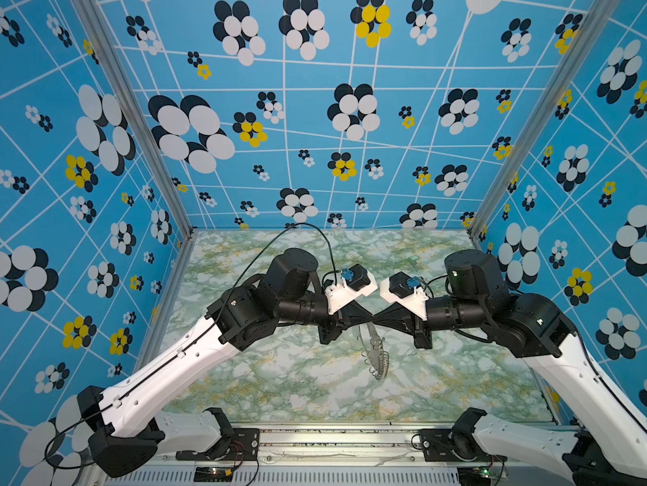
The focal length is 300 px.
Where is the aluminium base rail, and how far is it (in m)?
(358, 458), 0.734 m
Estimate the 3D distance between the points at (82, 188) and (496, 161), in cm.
121.7
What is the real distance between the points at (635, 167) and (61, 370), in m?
1.318
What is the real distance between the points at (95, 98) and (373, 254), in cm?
95.9
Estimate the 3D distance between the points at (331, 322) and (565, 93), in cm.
91.2
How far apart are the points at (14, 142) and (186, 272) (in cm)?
62.0
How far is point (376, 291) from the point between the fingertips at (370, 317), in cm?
10.4
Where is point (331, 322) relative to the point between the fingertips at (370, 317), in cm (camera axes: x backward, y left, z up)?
7.3, 7.9, 0.7
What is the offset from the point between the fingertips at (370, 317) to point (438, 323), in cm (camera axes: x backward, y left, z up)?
7.2, -9.8, 0.4
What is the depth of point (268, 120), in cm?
92.5
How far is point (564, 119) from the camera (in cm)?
82.1
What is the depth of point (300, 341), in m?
0.928
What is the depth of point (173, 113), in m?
0.899
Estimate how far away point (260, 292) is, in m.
0.471
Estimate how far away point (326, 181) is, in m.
1.095
